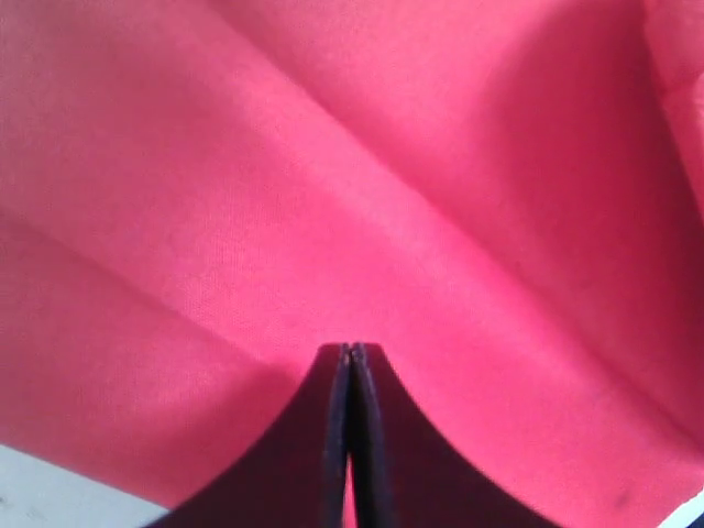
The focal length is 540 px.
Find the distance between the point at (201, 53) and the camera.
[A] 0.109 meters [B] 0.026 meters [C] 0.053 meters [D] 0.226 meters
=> [A]
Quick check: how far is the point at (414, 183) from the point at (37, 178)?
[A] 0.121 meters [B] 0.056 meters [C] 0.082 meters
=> [C]
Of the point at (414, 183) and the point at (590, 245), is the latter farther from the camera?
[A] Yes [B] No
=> [A]
